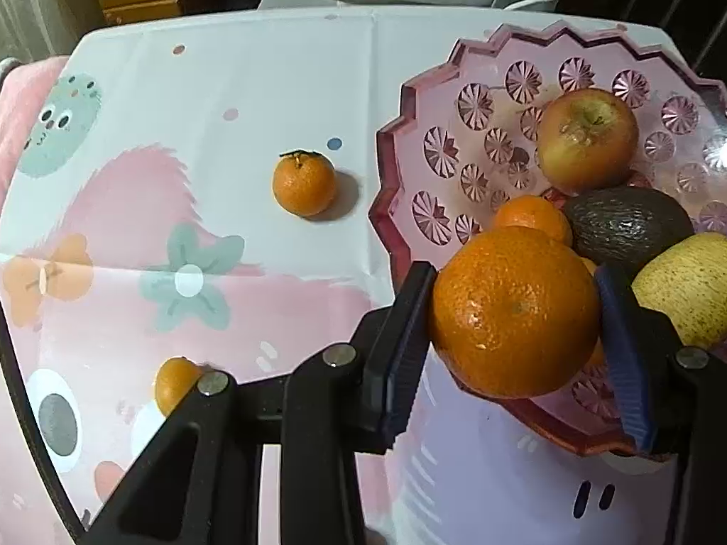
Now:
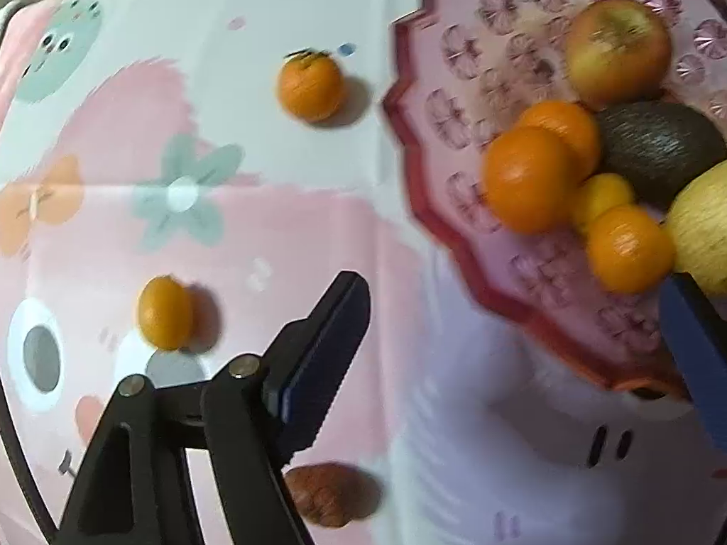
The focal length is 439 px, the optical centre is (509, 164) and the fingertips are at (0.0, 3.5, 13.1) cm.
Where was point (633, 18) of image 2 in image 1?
[599, 108]
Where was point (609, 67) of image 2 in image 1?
[577, 158]
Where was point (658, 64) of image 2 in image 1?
[624, 150]
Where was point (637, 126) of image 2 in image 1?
[603, 213]
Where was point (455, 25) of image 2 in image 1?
[434, 127]
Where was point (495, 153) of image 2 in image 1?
[473, 249]
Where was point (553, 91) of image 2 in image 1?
[528, 179]
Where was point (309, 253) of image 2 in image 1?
[310, 336]
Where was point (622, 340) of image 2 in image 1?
[593, 409]
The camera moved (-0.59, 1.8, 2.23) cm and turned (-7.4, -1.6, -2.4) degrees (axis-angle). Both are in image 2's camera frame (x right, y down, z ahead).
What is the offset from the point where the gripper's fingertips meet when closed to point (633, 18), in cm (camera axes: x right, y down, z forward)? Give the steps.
Same point in image 1: (599, 108)
Lens distortion: too large to triangulate
Estimated depth ≈ 23.1 cm
Right of the camera ≈ 7.0 cm
Down from the camera ≈ -8.3 cm
Offset = (right, down, depth) - fingertips = (7.0, -8.3, 23.1) - (0.0, 3.5, 13.1) = (7.0, -11.8, 10.0) cm
Is that point where the fingertips would close? no
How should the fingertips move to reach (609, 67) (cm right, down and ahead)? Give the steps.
Same point in image 1: (577, 158)
Lens distortion: too large to triangulate
Estimated depth ≈ 22.8 cm
Right of the camera ≈ 5.4 cm
Down from the camera ≈ -5.2 cm
Offset = (right, down, depth) - fingertips = (5.4, -5.2, 22.8) - (0.0, 3.5, 13.1) = (5.4, -8.7, 9.7) cm
Is that point where the fingertips would close? no
